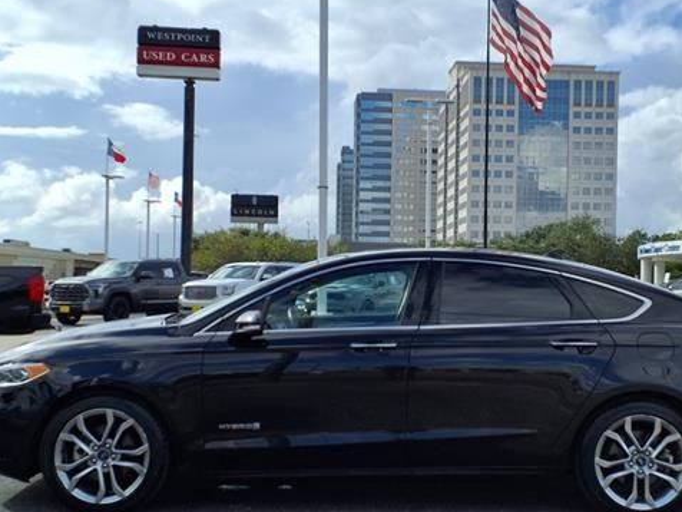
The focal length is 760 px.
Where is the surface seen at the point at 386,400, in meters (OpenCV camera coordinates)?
(0.26, 0.82, 4.27)

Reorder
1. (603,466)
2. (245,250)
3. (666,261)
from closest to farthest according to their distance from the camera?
(603,466), (245,250), (666,261)

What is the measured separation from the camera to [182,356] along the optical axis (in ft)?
14.4

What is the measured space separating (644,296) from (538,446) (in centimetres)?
111

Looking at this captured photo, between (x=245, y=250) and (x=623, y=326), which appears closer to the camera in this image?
(x=623, y=326)

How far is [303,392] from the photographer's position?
4.30 meters

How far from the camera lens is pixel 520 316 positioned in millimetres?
4397

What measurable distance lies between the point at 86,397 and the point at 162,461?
577 millimetres

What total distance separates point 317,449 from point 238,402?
1.71 feet

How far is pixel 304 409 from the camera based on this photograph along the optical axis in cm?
430

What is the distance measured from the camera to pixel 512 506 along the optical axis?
4484mm

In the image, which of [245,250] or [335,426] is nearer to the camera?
[335,426]

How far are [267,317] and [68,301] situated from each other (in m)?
16.7

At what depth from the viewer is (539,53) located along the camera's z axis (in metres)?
16.7

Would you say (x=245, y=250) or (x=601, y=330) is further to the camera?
(x=245, y=250)

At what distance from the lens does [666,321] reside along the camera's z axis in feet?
14.2

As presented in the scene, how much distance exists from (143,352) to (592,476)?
8.73ft

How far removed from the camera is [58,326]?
18.9m

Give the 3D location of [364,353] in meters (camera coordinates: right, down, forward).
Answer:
(0.14, 0.56, 4.30)

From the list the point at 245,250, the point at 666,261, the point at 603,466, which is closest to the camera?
the point at 603,466

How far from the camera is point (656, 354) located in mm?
4251

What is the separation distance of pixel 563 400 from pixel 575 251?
7493 cm

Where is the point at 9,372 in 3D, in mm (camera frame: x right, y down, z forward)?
(-1929, 678, 4533)
